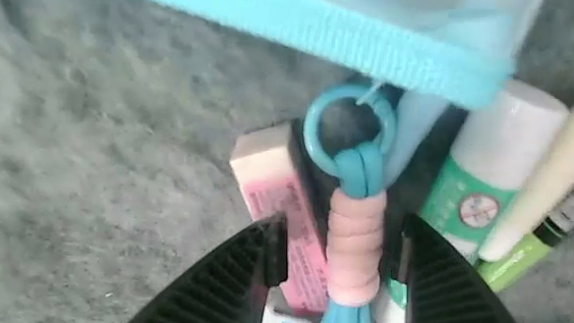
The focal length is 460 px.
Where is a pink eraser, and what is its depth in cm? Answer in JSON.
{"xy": [267, 156], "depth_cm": 12.5}
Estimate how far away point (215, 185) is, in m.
0.148
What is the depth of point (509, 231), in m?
0.137
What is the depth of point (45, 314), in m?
0.174
